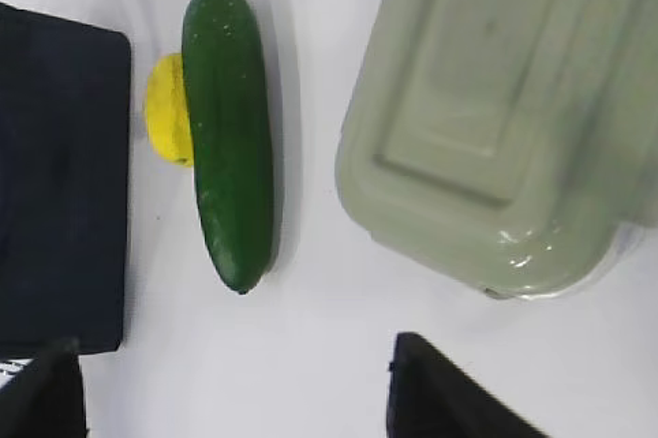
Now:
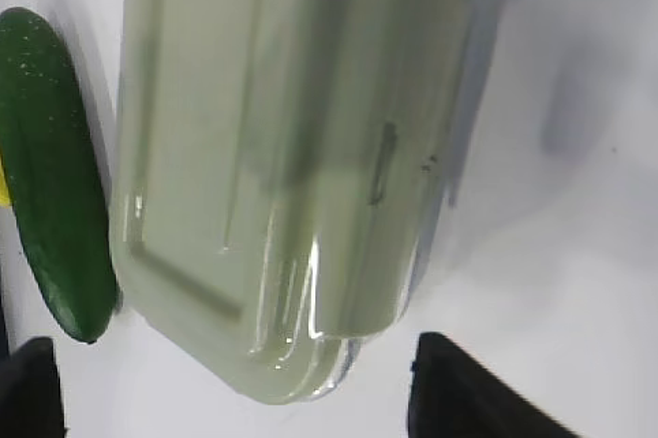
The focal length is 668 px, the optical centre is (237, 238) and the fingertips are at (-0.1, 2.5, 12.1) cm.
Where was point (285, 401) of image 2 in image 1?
[544, 290]
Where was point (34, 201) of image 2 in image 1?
[218, 149]
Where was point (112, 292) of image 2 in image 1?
[266, 250]
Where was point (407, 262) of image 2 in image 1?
out of view
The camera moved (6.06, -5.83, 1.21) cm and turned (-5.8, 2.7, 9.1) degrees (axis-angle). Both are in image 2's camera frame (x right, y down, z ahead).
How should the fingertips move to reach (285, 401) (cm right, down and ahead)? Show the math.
Match in image 1: (544, 290)
Lens distortion: small
Corrected for the turn = (544, 290) rotated by (5.8, -2.7, -9.1) degrees = (506, 176)
Parallax in y = 176 - 401 = -225 px
Pixels from centre = 176 - 238 = -62 px
Depth = (focal length * move down - pixels from centre * move ahead) / parallax = (668 * (-5.83) - (-62) * 1.21) / (-225) = (-3894.44 - (-75.02)) / (-225) = -3819.42 / (-225) = 17.0 cm
Right of the camera = (x - centre x) * depth / focal length = (285 - 237) * 17.0 / 668 = 1.2 cm
Down from the camera = (y - centre y) * depth / focal length = (401 - 238) * 17.0 / 668 = 4.1 cm
Offset = (right, down, depth) - fingertips = (1.2, 4.1, 17.0) - (-0.1, 2.5, 12.1) = (1.3, 1.6, 4.9) cm
If I closed now, would that point be between the fingertips? no
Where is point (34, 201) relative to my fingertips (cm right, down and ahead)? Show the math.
Match in image 1: (218, 149)
Lens distortion: small
Corrected for the turn = (218, 149) rotated by (5.8, -2.7, -9.1) degrees = (166, 86)
Parallax in x = 166 - 34 = 132 px
Pixels from centre = 166 - 237 = -71 px
Depth = (focal length * move right - pixels from centre * move ahead) / parallax = (668 * 6.06 - (-71) * 1.21) / 132 = (4048.08 - (-85.91)) / 132 = 4133.99 / 132 = 31.3 cm
Right of the camera = (x - centre x) * depth / focal length = (34 - 237) * 31.3 / 668 = -9.5 cm
Down from the camera = (y - centre y) * depth / focal length = (201 - 238) * 31.3 / 668 = -1.7 cm
Offset = (right, down, depth) - fingertips = (-9.5, -1.7, 31.3) - (-0.1, 2.5, 12.1) = (-9.4, -4.2, 19.2) cm
If I closed now, would that point be between the fingertips? no
